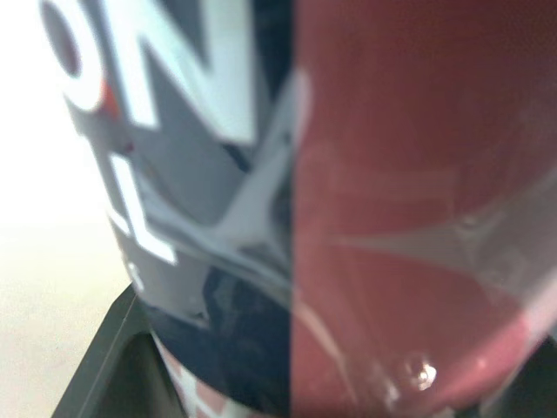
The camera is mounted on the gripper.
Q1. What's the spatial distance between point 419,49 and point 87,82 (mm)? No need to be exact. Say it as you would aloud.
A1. Forty-four millimetres.

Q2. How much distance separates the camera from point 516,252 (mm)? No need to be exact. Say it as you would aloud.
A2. Fifty-eight millimetres.

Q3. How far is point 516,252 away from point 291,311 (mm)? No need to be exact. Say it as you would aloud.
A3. Forty millimetres.

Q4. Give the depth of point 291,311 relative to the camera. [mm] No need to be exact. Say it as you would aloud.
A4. Fifty-two millimetres.

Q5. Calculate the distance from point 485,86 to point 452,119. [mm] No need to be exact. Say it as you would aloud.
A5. Seven millimetres.

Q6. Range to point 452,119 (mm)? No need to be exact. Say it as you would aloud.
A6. Forty-four millimetres.

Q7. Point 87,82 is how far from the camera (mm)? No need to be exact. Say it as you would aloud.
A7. Forty-seven millimetres.

